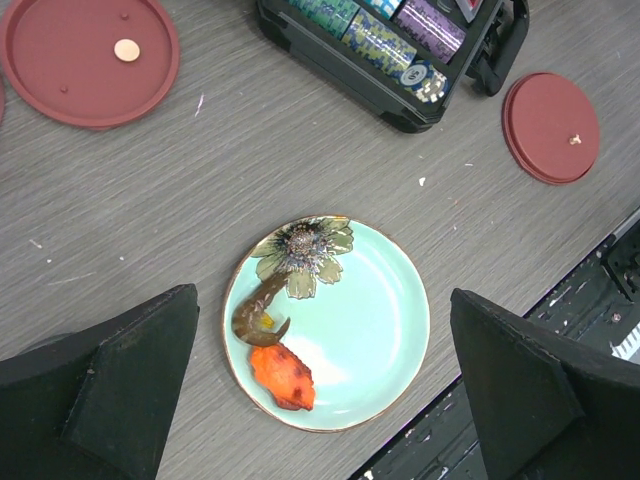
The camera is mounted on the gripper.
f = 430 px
In this image, would the top lid located at (90, 52) be right or left of the plate located at (357, 334)?

Left

For the top lid located at (90, 52) to reach the plate located at (357, 334), which vertical direction in the image does it need to move?

Down

moving the gripper 500 mm forward: do the fingertips end up past the top lid located at (90, 52)? Write 1 for yes and 0 for no.

1

